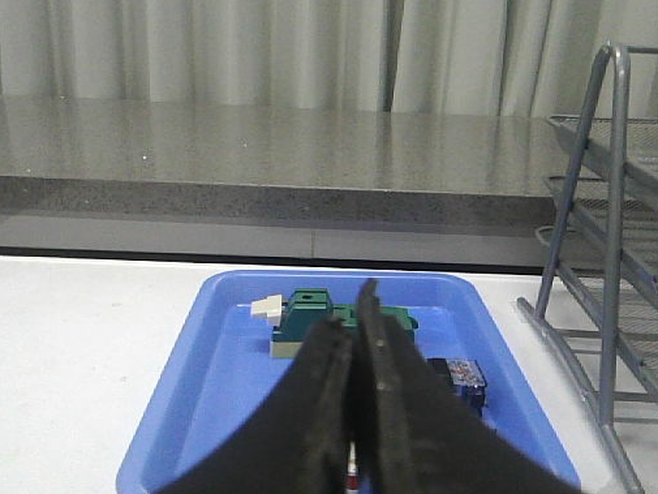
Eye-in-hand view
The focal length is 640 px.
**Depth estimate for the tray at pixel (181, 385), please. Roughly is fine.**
The camera is 47 cm from the tray at pixel (181, 385).

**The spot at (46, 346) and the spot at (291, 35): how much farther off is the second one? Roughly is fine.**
About 67 cm further away.

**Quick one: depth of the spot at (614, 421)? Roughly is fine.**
Its depth is about 47 cm.

